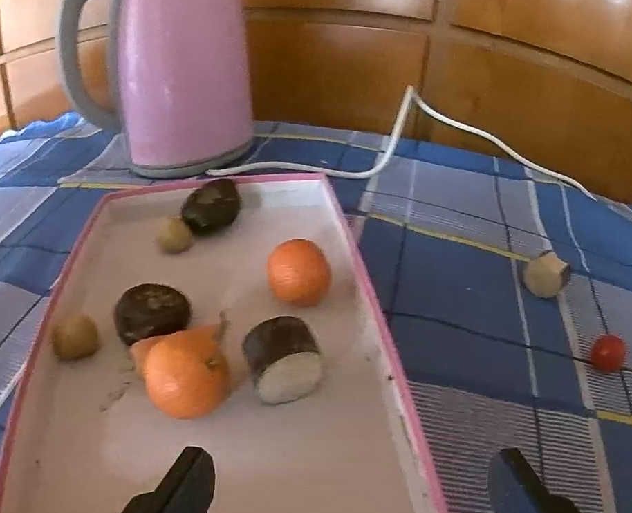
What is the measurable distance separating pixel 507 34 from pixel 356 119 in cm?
22.9

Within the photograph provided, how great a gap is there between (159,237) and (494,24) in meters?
0.441

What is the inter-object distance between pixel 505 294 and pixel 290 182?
193 mm

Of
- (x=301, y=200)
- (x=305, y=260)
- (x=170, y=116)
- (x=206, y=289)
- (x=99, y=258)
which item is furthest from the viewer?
(x=170, y=116)

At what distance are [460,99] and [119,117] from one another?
15.64 inches

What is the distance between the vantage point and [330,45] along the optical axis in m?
0.502

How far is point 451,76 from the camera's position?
48.5 centimetres

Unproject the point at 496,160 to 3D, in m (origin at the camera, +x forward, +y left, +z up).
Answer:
(0.478, -0.216, 0.124)

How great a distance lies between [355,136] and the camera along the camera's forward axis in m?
0.511

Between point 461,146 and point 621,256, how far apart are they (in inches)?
9.65

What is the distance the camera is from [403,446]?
175 mm

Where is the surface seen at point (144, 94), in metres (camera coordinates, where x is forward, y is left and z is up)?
(0.371, 0.166, 0.164)

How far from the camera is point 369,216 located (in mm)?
358

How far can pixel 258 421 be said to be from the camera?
0.636ft

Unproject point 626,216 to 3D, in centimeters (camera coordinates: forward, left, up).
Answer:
(44.0, -39.3, 7.2)

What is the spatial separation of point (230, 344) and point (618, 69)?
0.546 meters

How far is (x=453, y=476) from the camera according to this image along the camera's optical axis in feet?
0.570

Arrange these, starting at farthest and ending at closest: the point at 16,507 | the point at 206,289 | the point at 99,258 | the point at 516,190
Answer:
the point at 516,190, the point at 99,258, the point at 206,289, the point at 16,507

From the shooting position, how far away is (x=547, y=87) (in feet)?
1.479

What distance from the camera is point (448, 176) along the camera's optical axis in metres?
0.448

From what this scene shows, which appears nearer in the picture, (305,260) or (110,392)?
(110,392)

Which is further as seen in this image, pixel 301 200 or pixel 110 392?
pixel 301 200

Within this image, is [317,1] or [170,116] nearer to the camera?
[170,116]
